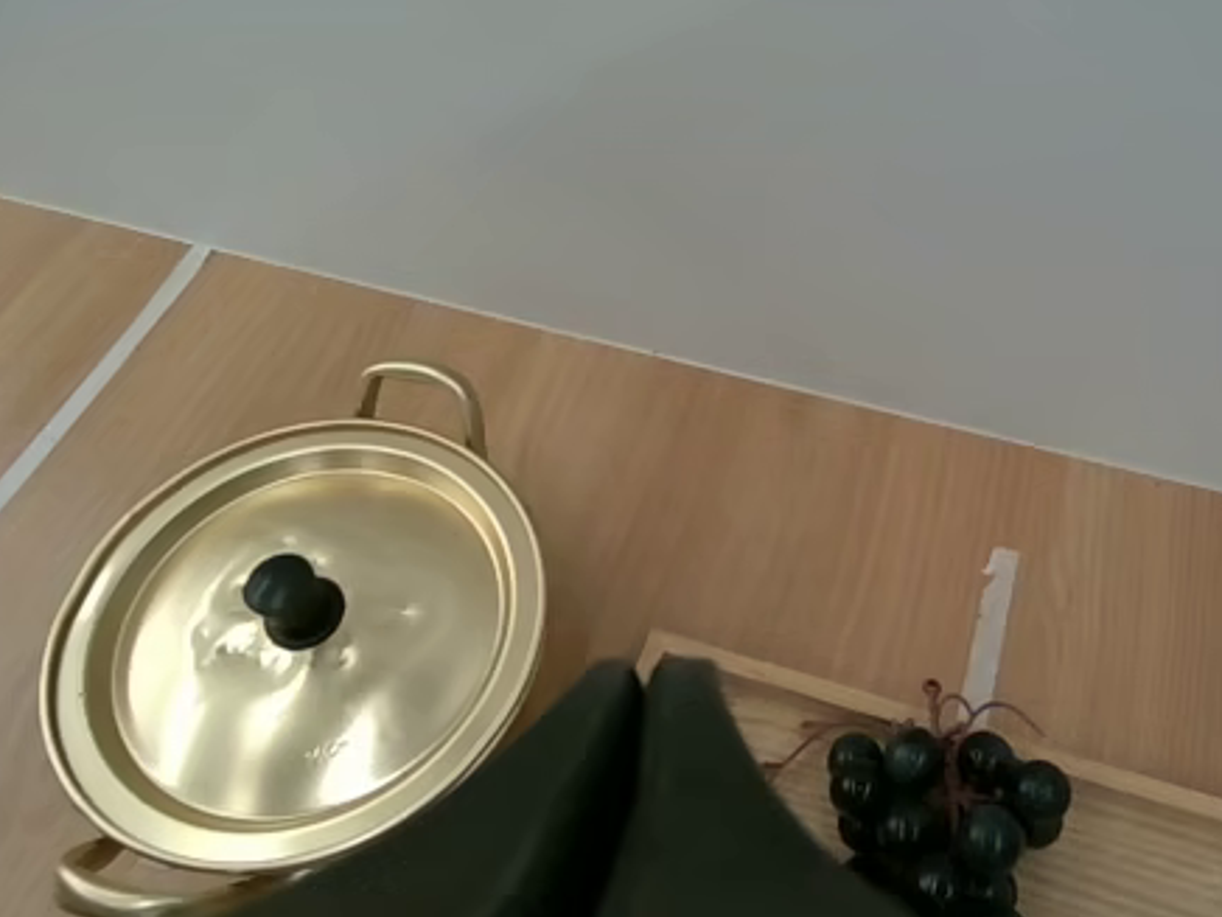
**Question:** Estimate the physical length of the black knob from the picture.
**Answer:** Around 3.3 centimeters long.

**Question:** width of the black knob?
**Answer:** Best guess: 2.3 centimeters.

**Question:** The tray — depth?
**Answer:** 38.2 centimeters, roughly.

**Question:** Which of the handle @ <376, 374> or the black knob is the shorter distance from the camera?
**Answer:** The black knob, by the look of it.

